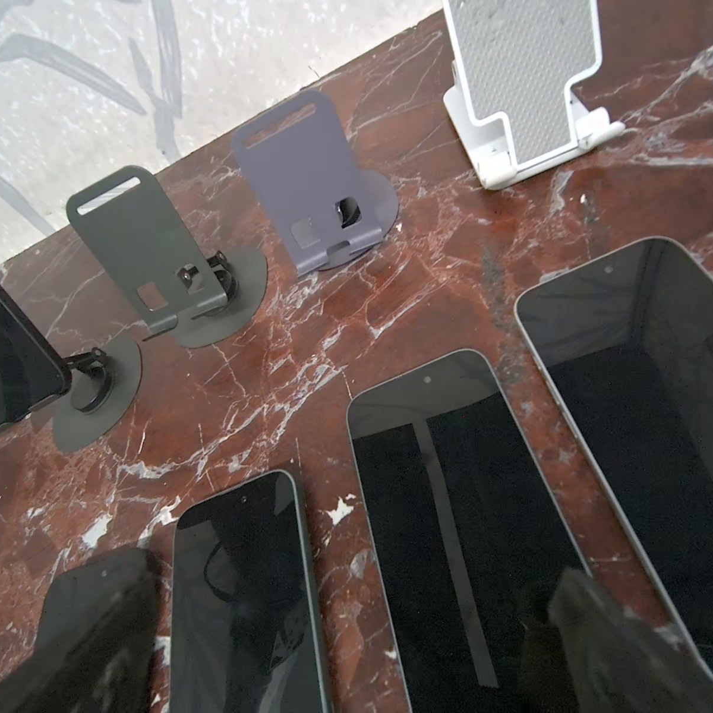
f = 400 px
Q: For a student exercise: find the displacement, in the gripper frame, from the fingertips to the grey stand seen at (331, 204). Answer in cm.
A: left: 0.8; up: 5.8; forward: 18.4
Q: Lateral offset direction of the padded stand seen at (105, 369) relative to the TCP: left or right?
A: left
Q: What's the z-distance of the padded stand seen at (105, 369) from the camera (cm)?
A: 30.3
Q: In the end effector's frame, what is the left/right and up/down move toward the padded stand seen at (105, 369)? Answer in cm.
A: left: 18.1; down: 5.5
